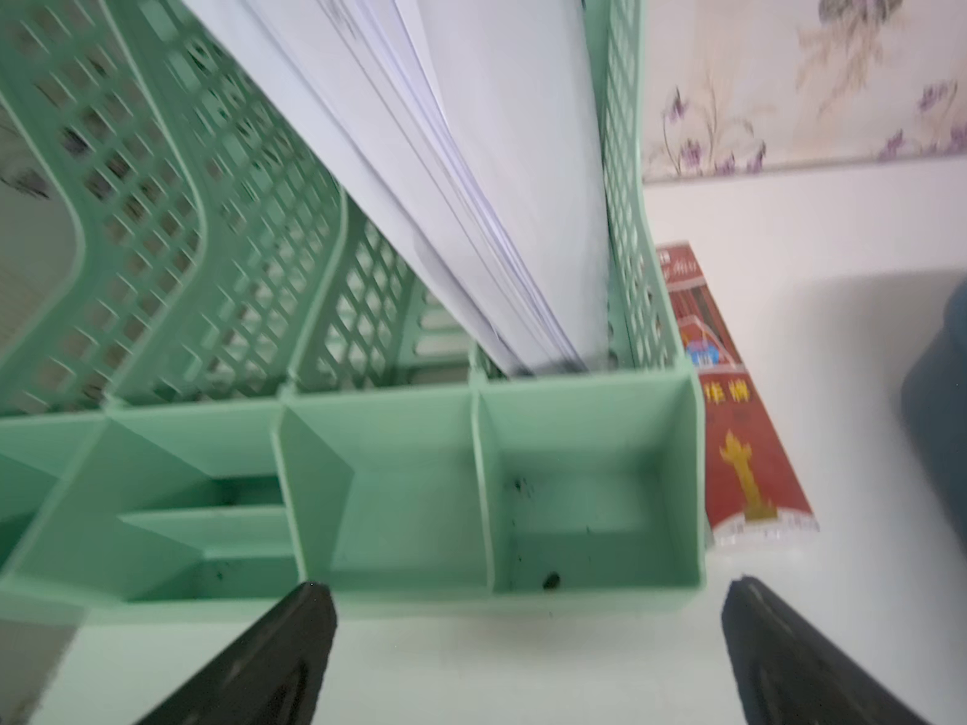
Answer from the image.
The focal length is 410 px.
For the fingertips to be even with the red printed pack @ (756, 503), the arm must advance 8.4 centimeters.
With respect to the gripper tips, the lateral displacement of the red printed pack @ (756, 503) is 10.7 centimeters to the right.
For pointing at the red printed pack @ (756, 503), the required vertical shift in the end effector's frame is down.
